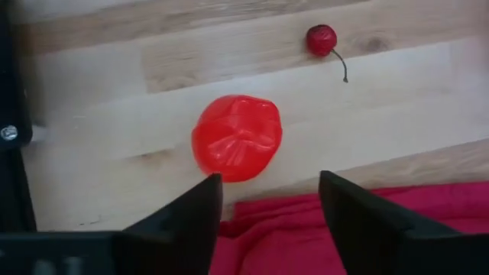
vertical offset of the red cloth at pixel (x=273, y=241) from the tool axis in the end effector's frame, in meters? down 0.075
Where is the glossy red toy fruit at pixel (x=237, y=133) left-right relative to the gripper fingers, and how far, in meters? left 0.016
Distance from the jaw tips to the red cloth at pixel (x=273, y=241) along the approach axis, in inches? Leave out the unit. 1.9
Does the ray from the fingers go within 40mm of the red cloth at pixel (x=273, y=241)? no
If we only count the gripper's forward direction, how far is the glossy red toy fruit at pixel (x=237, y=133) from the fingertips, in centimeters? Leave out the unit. 3.6
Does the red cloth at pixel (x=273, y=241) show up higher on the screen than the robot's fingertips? no
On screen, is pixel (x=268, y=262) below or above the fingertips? below
